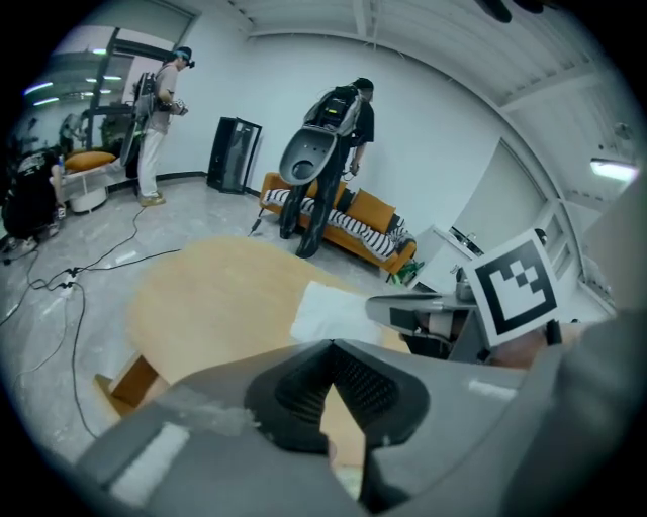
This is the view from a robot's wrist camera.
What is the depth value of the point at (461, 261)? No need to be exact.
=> ~1408mm.
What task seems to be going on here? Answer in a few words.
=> Possibly handling a white cloth or sheet on a table.
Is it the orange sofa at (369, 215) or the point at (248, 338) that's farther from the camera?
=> The orange sofa at (369, 215).
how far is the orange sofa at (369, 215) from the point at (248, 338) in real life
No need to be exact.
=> ~1682mm.
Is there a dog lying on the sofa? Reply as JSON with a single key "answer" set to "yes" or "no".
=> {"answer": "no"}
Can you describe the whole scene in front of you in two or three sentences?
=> A gripper with dark ridged fingers is held over a light wooden table with a white sheet on it, and another device bearing a square black-and-white marker is at the right. Beyond the table, a person wearing a backpack stands by an orange sofa with striped fabric on it, while another person stands at the left and someone in dark clothing is low down near the left edge. Cables run across the grey floor, and the walls are white.
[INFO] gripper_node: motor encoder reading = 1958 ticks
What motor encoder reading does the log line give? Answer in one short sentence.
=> The motor encoder reading is 1958 ticks.
